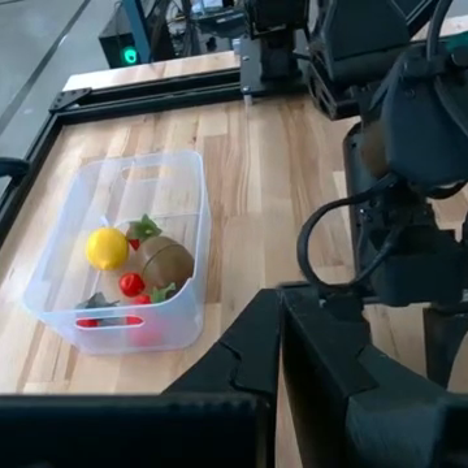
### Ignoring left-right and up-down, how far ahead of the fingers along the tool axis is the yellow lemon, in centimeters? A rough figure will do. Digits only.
30

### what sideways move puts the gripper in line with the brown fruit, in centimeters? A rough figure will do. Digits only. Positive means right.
-9

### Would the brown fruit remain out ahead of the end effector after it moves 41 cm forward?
No

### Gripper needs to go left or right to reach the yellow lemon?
left

